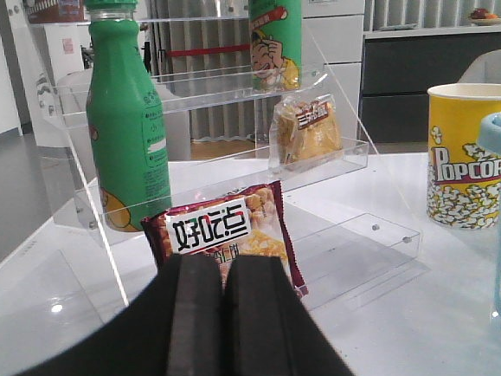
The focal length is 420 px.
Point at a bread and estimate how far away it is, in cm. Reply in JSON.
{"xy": [307, 130], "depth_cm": 48.5}
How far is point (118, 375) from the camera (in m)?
0.065
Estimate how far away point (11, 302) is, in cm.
47.3
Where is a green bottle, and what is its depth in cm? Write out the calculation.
Pixel: (125, 130)
Opposite edges: (86, 119), (162, 109)
Size in the image = sqrt((162 - 86)^2 + (119 - 109)^2) = 77 px
Actual size: about 6.5 cm
Depth = focal length * actual size / size in the image = 420 * 6.5 / 77 = 35.5 cm
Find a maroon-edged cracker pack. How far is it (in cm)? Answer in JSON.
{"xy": [225, 238], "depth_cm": 37.7}
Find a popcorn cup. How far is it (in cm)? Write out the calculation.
Pixel: (463, 156)
Opposite edges: (463, 228), (465, 83)
Size in the image = sqrt((465 - 463)^2 + (228 - 83)^2) = 145 px
Actual size: about 19.8 cm
Depth = focal length * actual size / size in the image = 420 * 19.8 / 145 = 57.4 cm
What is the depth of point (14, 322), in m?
0.439
